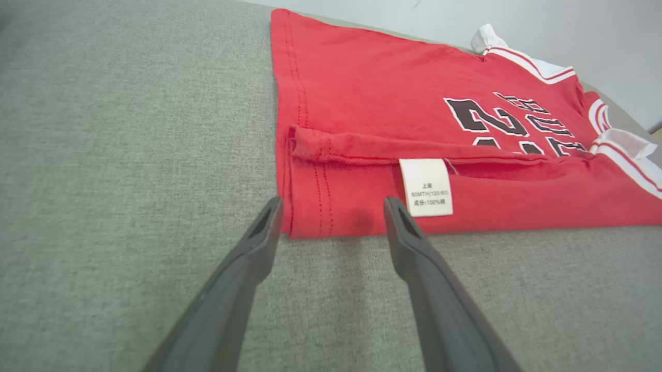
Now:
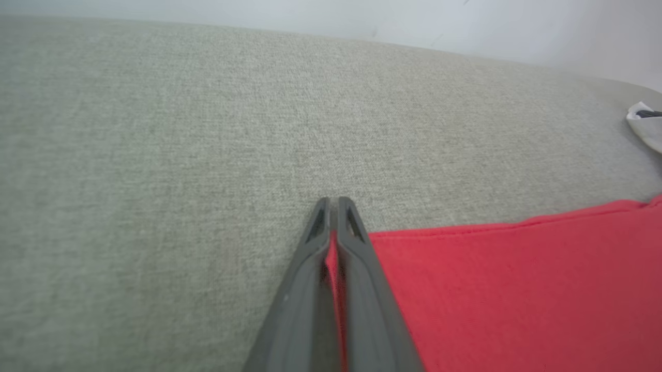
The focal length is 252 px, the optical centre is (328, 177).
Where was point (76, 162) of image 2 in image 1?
[167, 22]
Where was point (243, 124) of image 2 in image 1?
[242, 23]
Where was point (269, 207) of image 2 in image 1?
[251, 44]
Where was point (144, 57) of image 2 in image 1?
[194, 0]
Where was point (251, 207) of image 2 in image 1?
[243, 43]
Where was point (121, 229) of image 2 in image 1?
[188, 39]
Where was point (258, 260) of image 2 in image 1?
[245, 55]
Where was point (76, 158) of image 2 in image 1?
[167, 21]
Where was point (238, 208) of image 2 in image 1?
[237, 42]
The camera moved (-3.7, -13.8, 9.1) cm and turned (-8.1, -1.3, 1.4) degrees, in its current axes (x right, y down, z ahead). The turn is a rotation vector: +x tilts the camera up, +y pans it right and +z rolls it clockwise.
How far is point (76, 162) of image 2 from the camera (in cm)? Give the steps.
Match in image 1: (167, 22)
Lens distortion: too large to triangulate
Depth by eye: about 8.3 cm
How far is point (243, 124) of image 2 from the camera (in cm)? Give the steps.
Match in image 1: (242, 23)
Lens distortion: small
Without the rotation = (242, 23) rotated by (8.1, 1.3, -1.4) degrees = (235, -27)
Disparity in y = -27 - 124 = -151 px
Pixels from centre = -27 - 177 = -204 px
Depth = (focal length * move down - pixels from centre * move ahead) / disparity = (252 * (-13.8) - (-204) * 9.1) / (-151) = (-3477.6 - (-1856.4)) / (-151) = -1621.2 / (-151) = 10.7 cm
